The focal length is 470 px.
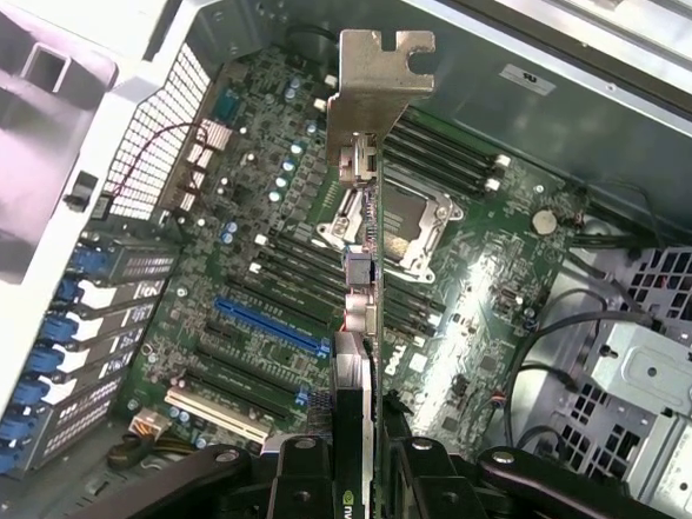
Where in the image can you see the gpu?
(381,73)

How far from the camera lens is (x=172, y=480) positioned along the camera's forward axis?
0.087 m

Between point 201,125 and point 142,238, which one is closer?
point 142,238

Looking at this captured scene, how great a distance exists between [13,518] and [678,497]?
39.7 centimetres

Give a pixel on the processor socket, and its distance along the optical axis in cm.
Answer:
(412, 219), 37.2 cm

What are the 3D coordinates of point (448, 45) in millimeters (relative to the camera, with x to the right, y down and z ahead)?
(56, -117, 254)

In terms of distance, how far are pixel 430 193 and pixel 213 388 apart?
0.234 m

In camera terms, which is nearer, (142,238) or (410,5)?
(410,5)

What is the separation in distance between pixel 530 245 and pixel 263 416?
0.838 feet

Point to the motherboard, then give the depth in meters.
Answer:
(253,250), 0.369 meters

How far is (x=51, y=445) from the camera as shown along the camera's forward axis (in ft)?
0.910

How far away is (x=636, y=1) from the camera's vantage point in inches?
16.04

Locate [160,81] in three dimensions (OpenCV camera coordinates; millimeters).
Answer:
(-95, -91, 235)

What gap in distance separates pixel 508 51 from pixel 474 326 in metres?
0.215

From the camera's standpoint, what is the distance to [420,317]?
372 mm

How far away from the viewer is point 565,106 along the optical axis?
0.267 m

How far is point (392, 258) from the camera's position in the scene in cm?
37.1

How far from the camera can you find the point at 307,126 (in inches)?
14.60

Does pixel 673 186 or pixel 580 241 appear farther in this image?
pixel 580 241

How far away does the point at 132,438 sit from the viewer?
1.131 ft
